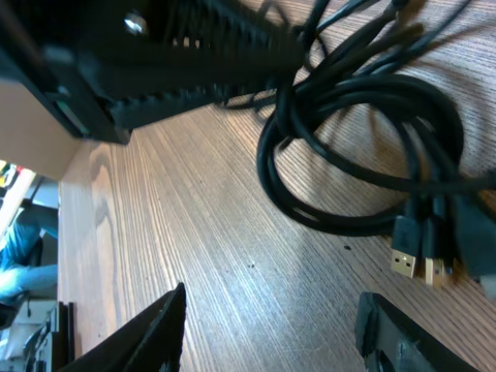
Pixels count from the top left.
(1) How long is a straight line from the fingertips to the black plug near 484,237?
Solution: roughly 3.9 in
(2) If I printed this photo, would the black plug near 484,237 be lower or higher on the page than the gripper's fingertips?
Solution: higher
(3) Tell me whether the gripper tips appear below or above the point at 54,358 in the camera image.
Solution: above
